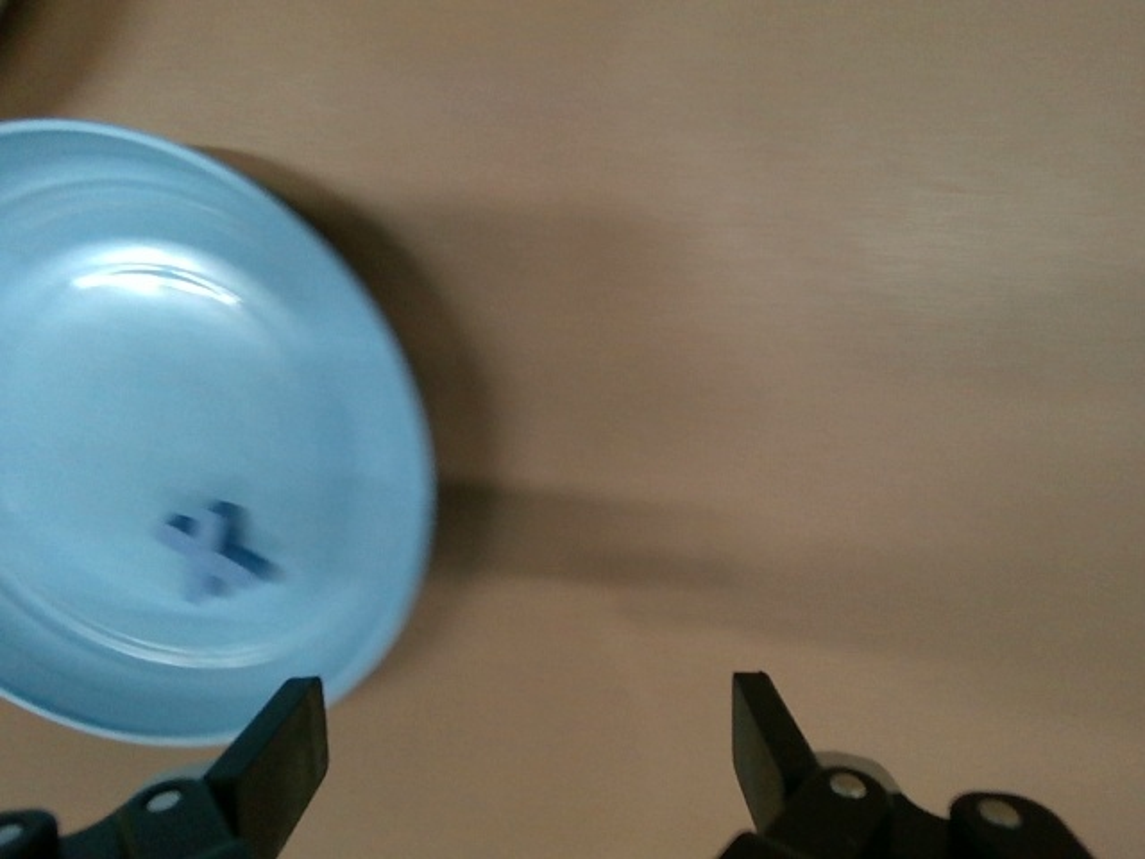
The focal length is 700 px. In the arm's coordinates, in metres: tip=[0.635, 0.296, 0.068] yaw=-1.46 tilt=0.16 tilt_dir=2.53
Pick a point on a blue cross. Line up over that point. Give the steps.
Blue cross: pixel (220, 564)
Spot straight below the gripper: (563, 566)
Gap right in the image ≈ -0.114 m
Gap up in the image ≈ 0.002 m
Image right, in the arm's axes = (cos(yaw), sin(yaw)) = (cos(-1.46), sin(-1.46)) = (0.111, -0.994)
Image up, in the arm's axes = (-sin(yaw), cos(yaw)) = (0.994, 0.111)
Move = gap right × image right + gap up × image up = -0.114 × (0.111, -0.994) + 0.002 × (0.994, 0.111) = (-0.011, 0.114) m
Goal = tip + move = (0.635, 0.296) + (-0.011, 0.114) = (0.624, 0.410) m
Length of the move = √((-0.011)² + 0.114²) = 0.115 m
Lined up before the move (within 0.02 m)? 0.115 ≥ 0.02, so no
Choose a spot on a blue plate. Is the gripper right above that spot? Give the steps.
Blue plate: pixel (217, 460)
Spot straight below the gripper: (563, 566)
Gap right in the image ≈ -0.113 m
Gap up in the image ≈ 0.037 m
Image right, in the arm's axes = (cos(yaw), sin(yaw)) = (cos(-1.46), sin(-1.46)) = (0.111, -0.994)
Image up, in the arm's axes = (-sin(yaw), cos(yaw)) = (0.994, 0.111)
Move = gap right × image right + gap up × image up = -0.113 × (0.111, -0.994) + 0.037 × (0.994, 0.111) = (0.024, 0.116) m
Goal = tip + move = (0.635, 0.296) + (0.024, 0.116) = (0.659, 0.412) m
Length of the move = √(0.024² + 0.116²) = 0.118 m
Lined up (within 0.02 m)? 0.118 ≥ 0.02, so no
